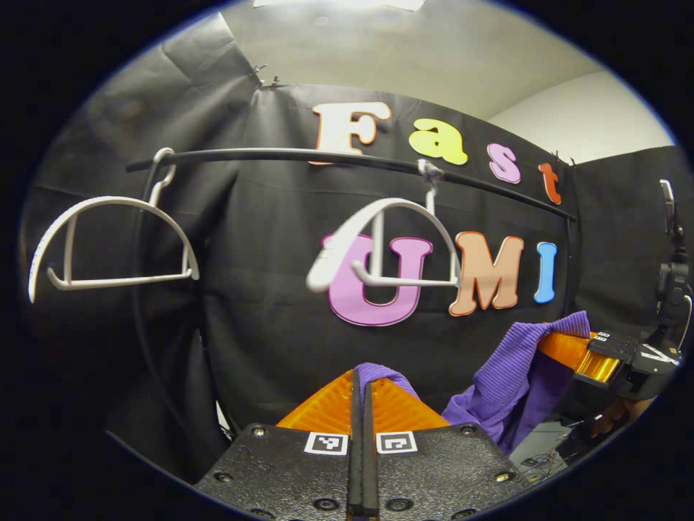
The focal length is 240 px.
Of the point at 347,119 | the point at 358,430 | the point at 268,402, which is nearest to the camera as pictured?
the point at 358,430

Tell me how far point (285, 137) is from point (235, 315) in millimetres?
626

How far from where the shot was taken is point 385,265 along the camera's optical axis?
0.627 meters

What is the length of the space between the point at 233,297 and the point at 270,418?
1.436 feet

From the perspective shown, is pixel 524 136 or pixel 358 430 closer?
pixel 358 430

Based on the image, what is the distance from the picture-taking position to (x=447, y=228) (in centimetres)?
62.8

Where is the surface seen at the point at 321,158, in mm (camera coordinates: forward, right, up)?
(248, -32, 136)

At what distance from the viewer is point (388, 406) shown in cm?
9.3

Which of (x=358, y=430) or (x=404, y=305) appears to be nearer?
(x=358, y=430)

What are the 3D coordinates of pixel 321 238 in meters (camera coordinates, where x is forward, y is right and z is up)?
(0.617, -0.069, 0.067)

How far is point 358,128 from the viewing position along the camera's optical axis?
639 mm

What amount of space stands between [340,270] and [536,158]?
1.132m

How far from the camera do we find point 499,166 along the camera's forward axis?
698mm

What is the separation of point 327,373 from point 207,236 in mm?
527

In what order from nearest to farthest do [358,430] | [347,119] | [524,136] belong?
1. [358,430]
2. [347,119]
3. [524,136]

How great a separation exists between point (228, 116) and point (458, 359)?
113.1 centimetres

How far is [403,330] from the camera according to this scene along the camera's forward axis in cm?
61.5

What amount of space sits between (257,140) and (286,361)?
0.755m

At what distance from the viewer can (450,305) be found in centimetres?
62.2

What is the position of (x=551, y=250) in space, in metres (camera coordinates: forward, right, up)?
(0.664, 0.823, 0.054)

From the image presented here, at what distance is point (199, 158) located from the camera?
0.697 feet

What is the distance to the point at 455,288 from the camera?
24.69 inches

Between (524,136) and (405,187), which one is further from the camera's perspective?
(524,136)
